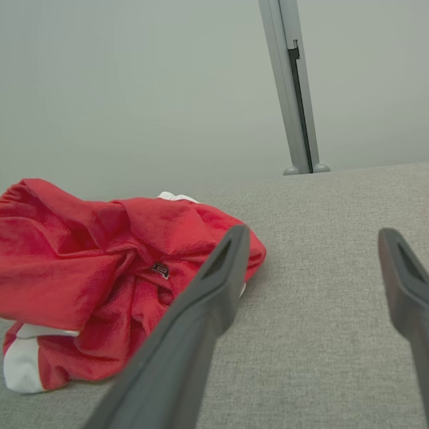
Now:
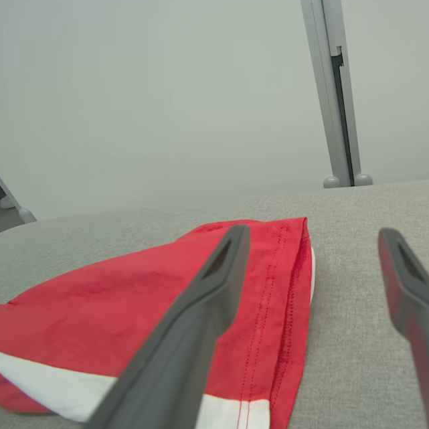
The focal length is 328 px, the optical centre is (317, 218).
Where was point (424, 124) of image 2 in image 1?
[377, 116]
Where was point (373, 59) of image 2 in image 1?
[328, 53]
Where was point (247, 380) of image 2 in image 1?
hidden
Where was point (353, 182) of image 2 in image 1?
[311, 171]
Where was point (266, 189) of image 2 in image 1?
[227, 179]
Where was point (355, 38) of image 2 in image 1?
[311, 34]
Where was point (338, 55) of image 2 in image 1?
[294, 48]
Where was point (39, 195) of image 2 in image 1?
out of view
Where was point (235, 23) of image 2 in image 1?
[192, 13]
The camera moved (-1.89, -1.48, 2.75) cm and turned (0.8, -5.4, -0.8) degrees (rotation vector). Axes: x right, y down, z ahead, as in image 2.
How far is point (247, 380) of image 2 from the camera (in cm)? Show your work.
In image 1: hidden, so can't triangulate
Estimated depth ≈ 19.7 cm
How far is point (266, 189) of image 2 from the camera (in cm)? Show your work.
In image 1: (227, 179)
Lens distortion: small
Corrected for the turn = (227, 179) rotated by (-0.8, 5.4, 0.8) degrees = (260, 183)
Shift in x = 260 − 266 = -6 px, too small to triangulate
Estimated depth ≈ 79.3 cm
